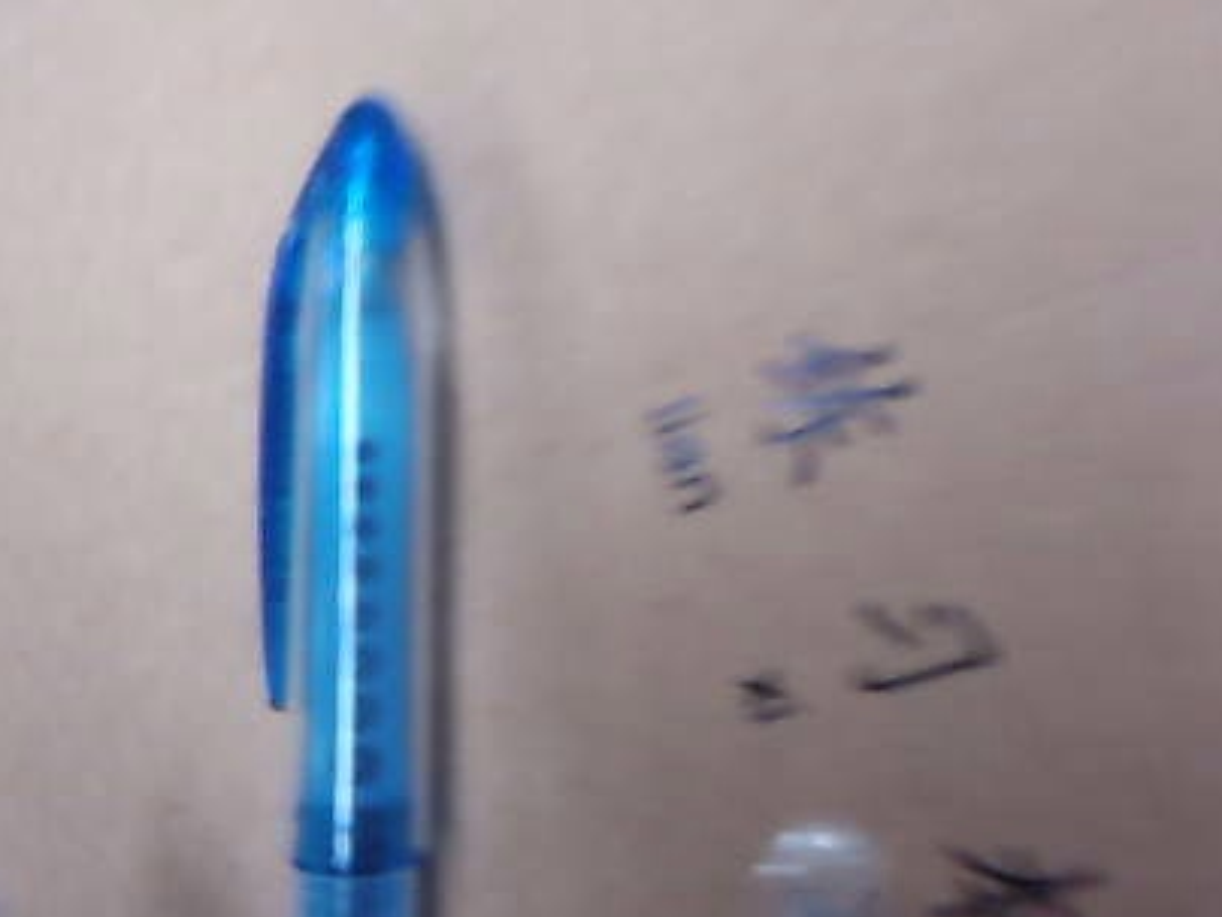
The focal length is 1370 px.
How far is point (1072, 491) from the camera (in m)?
0.115
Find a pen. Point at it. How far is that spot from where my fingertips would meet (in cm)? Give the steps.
Where the fingertips would meet: pixel (357, 915), depth: about 9.6 cm
Pen: pixel (352, 422), depth: about 12.1 cm
Ahead = object depth - fingertip depth = 12.1 - 9.6 = 2.5 cm
Right of the fingertips: about -0.3 cm
Down from the fingertips: about -3.3 cm
Straight-line distance = sqrt(ahead^2 + right^2 + down^2) = sqrt(2.5^2 + (-0.3)^2 + (-3.3)^2) = 4.2 cm
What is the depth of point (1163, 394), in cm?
11.4
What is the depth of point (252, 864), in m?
0.129
